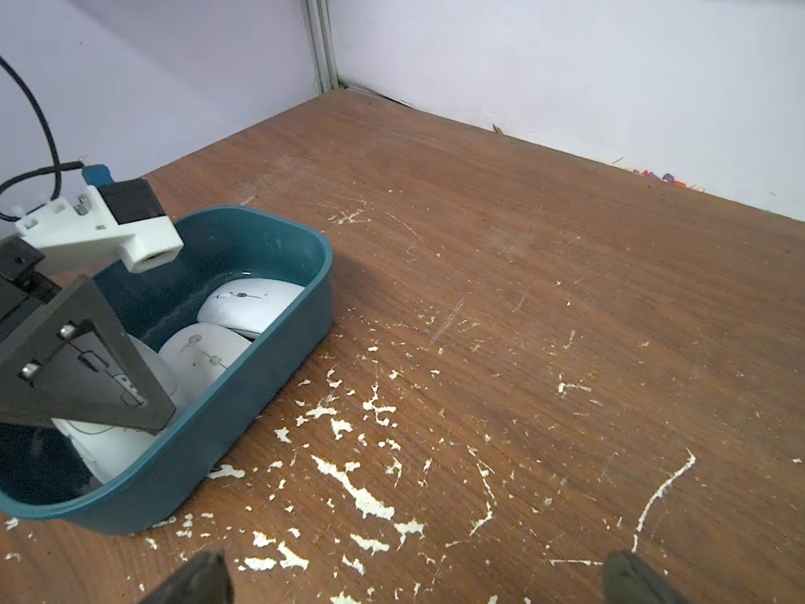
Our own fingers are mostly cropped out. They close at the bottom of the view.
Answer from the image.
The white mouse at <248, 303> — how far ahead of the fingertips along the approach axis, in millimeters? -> 248 mm
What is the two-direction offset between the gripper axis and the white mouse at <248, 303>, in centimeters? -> left: 13.1 cm / down: 2.5 cm
